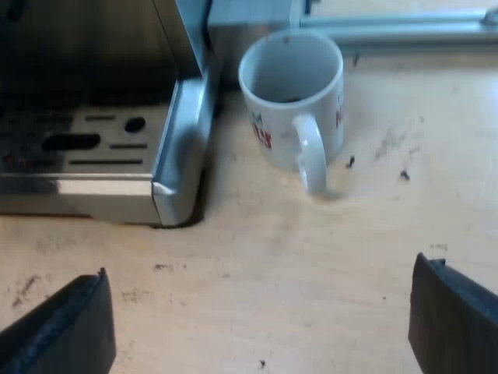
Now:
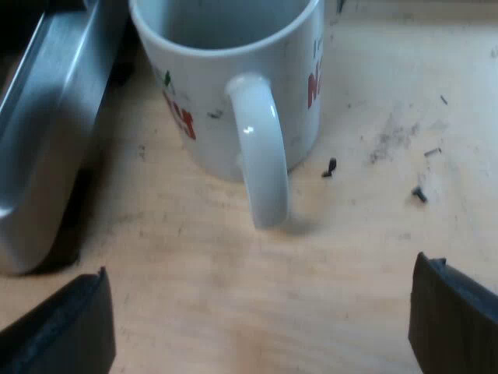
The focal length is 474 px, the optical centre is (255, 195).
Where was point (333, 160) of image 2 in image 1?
[352, 157]
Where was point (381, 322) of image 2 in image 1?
[381, 245]
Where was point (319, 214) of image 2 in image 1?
[344, 189]
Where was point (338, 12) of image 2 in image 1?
[354, 66]
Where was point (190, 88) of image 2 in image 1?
[271, 119]
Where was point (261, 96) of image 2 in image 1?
[310, 122]
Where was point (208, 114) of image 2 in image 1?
[281, 135]
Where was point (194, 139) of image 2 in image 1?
[270, 149]
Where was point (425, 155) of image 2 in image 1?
[409, 153]
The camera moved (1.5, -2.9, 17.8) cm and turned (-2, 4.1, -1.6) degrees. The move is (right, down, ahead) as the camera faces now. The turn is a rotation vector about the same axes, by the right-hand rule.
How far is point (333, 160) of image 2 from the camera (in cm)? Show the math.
Match in image 1: (352, 157)
Lens distortion: small
Without the rotation = (352, 157) rotated by (2, -4.1, 1.6) degrees = (319, 143)
Disparity in y = 143 - 160 = -17 px
Pixels from centre = 143 - 195 = -52 px
Depth = (focal length × move down - pixels from centre × move ahead) / disparity = (474 × (-2.9) - (-52) × 17.8) / (-17) = (-1374.6 - (-925.6)) / (-17) = -449 / (-17) = 26.4 cm
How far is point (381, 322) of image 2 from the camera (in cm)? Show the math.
Match in image 1: (381, 245)
Lens distortion: small
Without the rotation = (381, 245) rotated by (2, -4.1, 1.6) degrees = (344, 231)
Disparity in y = 231 - 322 = -91 px
Pixels from centre = 231 - 195 = 36 px
Depth = (focal length × move down - pixels from centre × move ahead) / disparity = (474 × (-2.9) - 36 × 17.8) / (-91) = (-1374.6 - 640.8) / (-91) = -2015.4 / (-91) = 22.1 cm
